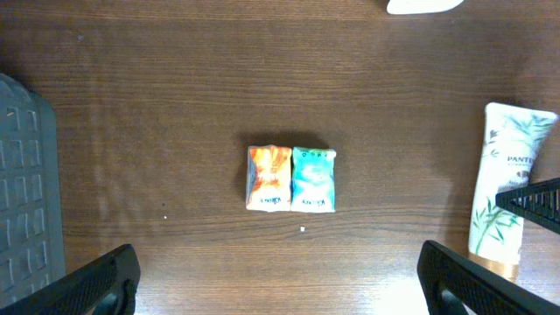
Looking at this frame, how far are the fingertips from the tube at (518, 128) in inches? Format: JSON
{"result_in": 15.8}
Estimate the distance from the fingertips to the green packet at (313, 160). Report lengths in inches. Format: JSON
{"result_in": 9.3}
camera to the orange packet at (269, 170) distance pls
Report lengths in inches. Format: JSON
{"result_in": 12.9}
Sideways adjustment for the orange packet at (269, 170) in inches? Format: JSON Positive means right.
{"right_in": -0.5}
